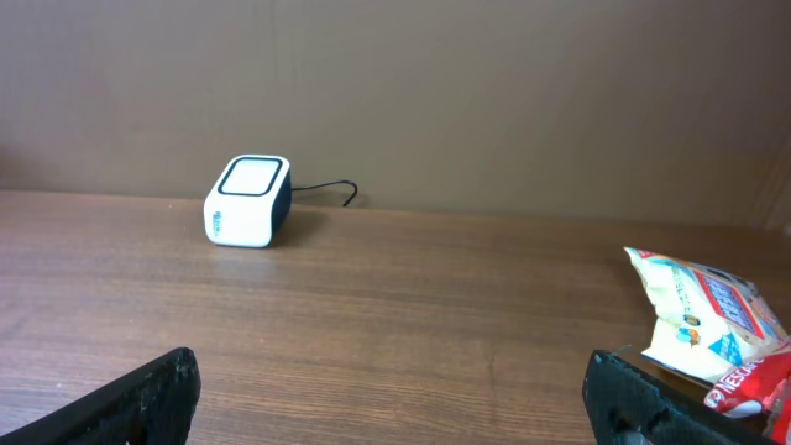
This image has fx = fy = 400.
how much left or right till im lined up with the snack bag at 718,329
0.272 m to the right

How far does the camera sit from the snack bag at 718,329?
around 0.331 m

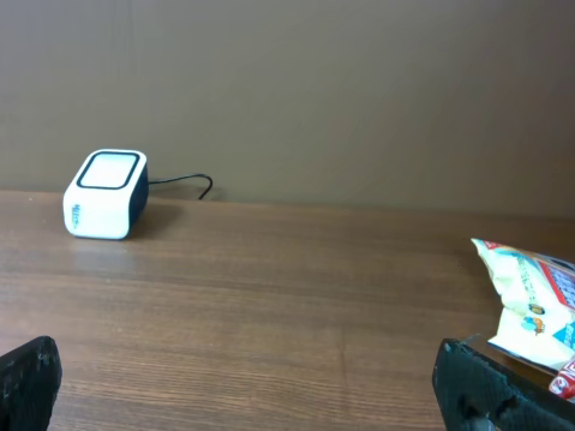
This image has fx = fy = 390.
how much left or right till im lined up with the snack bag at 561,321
0.267 m to the right

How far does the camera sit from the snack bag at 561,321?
around 0.329 m

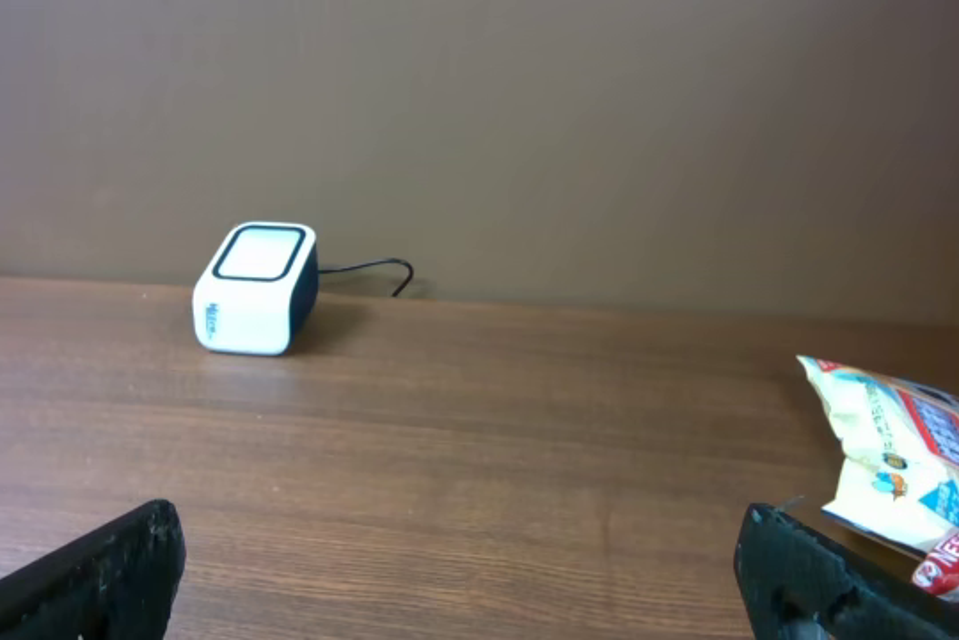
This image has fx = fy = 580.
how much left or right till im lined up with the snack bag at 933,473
0.273 m to the right

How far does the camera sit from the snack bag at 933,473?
around 0.330 m

